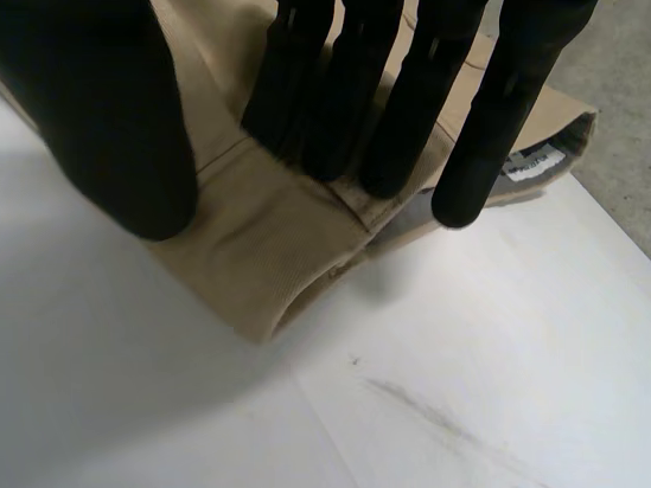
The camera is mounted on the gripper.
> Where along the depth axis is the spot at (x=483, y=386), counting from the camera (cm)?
I'd say 16.5cm.
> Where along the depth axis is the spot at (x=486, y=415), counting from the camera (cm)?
I'd say 15.7cm.
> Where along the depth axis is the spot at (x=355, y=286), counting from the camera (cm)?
I'd say 15.4cm.
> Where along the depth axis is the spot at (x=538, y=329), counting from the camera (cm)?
I'd say 22.0cm.
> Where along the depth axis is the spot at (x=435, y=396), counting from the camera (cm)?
I'd say 14.6cm.
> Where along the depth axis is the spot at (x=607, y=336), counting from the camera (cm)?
I'd say 27.3cm.
